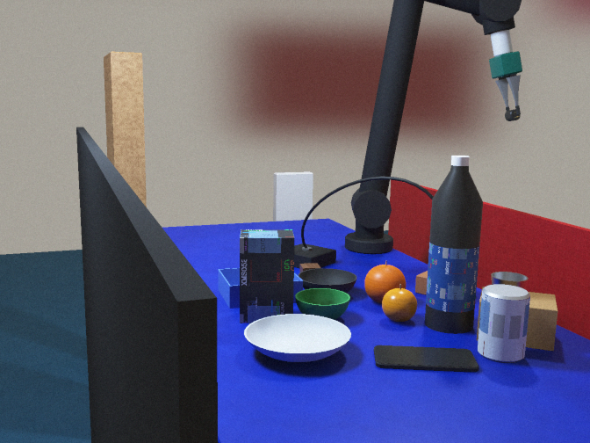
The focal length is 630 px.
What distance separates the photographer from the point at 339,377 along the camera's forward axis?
3.054 ft

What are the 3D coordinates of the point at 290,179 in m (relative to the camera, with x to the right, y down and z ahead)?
(-0.019, -0.167, 2.512)

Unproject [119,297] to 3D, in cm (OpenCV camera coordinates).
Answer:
(-18.0, 7.8, 64.8)

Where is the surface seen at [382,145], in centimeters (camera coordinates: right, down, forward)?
(22.8, -19.8, 163.6)

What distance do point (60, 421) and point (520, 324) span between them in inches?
84.74

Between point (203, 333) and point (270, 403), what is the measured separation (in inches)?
22.17

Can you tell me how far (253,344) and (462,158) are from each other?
47.6cm

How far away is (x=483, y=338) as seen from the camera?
3.294 feet

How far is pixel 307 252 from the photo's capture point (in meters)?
1.53

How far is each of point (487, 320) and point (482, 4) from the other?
0.91 meters

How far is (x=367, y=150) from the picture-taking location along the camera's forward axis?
1668mm

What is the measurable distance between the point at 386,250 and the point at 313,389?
83.4 cm

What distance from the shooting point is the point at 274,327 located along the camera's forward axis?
1076 mm

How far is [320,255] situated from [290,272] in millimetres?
391

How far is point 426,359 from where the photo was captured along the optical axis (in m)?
0.98

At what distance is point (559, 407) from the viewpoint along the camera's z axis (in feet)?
2.79

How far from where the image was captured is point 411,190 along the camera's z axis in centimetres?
209.3

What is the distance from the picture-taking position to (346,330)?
40.66 inches
